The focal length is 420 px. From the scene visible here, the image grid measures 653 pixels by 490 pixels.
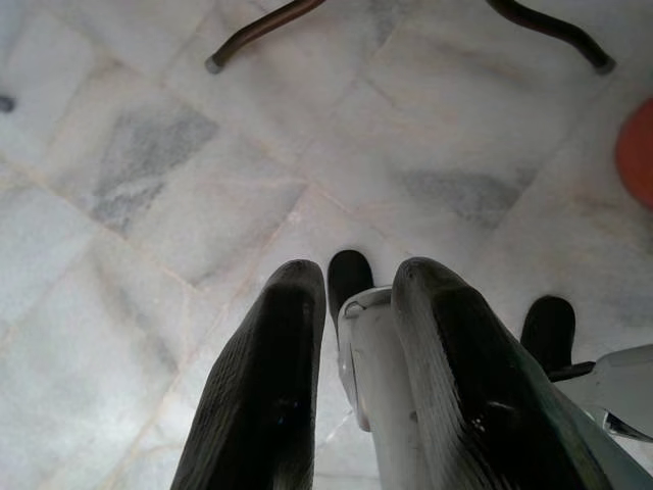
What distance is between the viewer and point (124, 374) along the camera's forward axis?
67.8 cm

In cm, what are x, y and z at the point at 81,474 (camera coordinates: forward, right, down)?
(67.4, -40.8, 37.6)

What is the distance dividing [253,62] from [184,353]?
1.633ft

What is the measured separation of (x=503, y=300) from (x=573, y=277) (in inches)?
4.53

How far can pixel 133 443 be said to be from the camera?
0.670m

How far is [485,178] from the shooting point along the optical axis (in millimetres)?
666

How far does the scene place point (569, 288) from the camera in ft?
2.119

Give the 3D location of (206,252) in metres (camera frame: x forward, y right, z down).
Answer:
(0.681, -0.204, 0.014)

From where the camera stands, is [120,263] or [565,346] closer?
[565,346]

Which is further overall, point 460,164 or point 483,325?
point 460,164

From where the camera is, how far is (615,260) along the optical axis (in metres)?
0.644

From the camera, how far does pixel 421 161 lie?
0.673 m

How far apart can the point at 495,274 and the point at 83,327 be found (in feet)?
2.234

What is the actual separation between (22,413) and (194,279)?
36.8cm

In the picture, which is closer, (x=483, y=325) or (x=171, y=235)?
(x=483, y=325)

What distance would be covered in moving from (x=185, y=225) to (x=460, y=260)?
0.452m

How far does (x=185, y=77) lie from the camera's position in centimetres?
70.8

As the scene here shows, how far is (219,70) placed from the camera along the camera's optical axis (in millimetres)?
702

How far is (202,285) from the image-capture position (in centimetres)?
67.8

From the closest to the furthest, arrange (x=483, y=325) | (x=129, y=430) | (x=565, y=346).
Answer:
(x=483, y=325)
(x=565, y=346)
(x=129, y=430)

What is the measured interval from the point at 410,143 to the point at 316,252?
23.4cm

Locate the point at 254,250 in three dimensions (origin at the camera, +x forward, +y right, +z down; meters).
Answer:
(0.676, -0.124, 0.010)

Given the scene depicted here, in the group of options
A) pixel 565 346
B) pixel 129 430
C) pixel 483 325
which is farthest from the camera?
pixel 129 430
